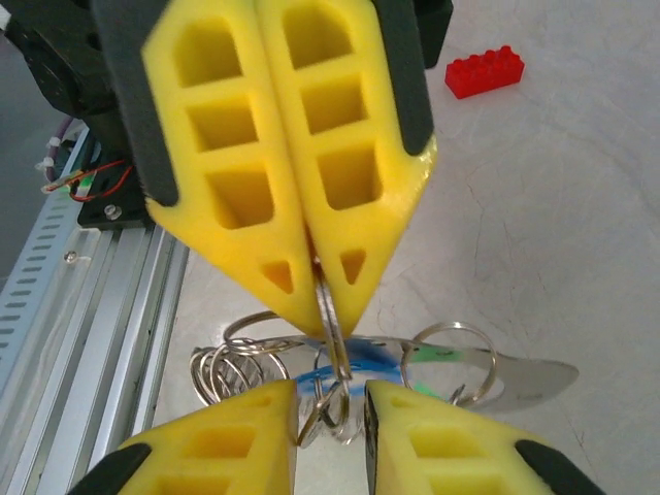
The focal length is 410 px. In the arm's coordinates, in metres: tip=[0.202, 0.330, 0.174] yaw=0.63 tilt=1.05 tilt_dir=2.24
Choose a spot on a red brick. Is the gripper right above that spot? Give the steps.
Red brick: pixel (485, 72)
Spot straight below the gripper: (354, 470)
Error right in the picture ≈ 0.136 m
Error up in the picture ≈ 0.318 m
Picture right, in the arm's axes = (cos(yaw), sin(yaw)) = (cos(0.63), sin(0.63)) = (0.808, 0.589)
Picture up, in the arm's axes = (-sin(yaw), cos(yaw)) = (-0.589, 0.808)
Move = error right · picture right + error up · picture up = 0.136 · (0.808, 0.589) + 0.318 · (-0.589, 0.808) = (-0.077, 0.337) m
Target = tip + move = (0.202, 0.330) + (-0.077, 0.337) = (0.125, 0.667) m
Distance to move = √((-0.077)² + 0.337²) = 0.346 m
Lined up (within 0.02 m)? 0.346 ≥ 0.02, so no
